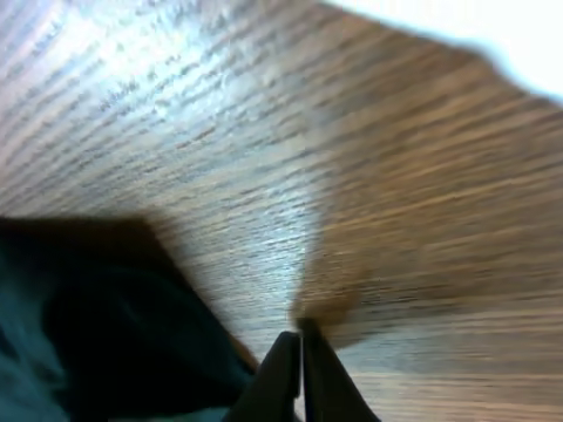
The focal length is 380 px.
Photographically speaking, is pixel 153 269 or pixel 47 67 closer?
pixel 47 67

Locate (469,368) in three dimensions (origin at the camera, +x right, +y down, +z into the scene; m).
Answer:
(0.043, 0.036, 0.084)

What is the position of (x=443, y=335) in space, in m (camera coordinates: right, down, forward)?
(0.035, 0.027, 0.080)

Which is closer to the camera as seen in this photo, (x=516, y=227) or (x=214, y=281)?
(x=516, y=227)

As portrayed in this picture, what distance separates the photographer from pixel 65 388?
11.8 centimetres

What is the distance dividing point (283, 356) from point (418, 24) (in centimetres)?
6.2

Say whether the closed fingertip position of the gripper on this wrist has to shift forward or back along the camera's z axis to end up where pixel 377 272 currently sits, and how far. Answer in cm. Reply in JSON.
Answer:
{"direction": "back", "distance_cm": 2.0}

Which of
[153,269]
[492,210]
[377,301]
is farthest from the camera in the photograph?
[153,269]

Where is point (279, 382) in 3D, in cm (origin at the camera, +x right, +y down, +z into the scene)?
(0.0, 3.0, 6.5)

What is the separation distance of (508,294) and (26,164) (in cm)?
10.7

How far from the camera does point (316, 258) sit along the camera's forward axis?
7.8cm

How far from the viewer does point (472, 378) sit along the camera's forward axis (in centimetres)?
8.6

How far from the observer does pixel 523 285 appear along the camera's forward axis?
0.065 meters

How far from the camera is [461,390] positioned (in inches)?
3.55

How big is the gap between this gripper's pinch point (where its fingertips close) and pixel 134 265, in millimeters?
48

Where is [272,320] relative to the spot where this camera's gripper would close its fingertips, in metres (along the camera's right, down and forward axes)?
(-0.007, -0.007, 0.002)

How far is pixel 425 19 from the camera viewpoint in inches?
1.79

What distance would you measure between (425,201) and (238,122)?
3.4 cm

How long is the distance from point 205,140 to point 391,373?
73 mm

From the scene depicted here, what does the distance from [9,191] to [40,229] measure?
0.013 m

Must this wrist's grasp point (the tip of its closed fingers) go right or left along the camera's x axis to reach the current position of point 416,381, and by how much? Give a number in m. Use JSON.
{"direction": "right", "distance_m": 0.029}

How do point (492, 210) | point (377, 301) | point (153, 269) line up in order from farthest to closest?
point (153, 269) → point (377, 301) → point (492, 210)

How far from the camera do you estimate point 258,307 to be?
9.5cm

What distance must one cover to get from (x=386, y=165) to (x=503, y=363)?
5.5 cm

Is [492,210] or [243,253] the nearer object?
[492,210]

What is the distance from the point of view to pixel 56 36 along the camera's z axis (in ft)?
0.217

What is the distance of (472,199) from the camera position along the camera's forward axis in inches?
2.31
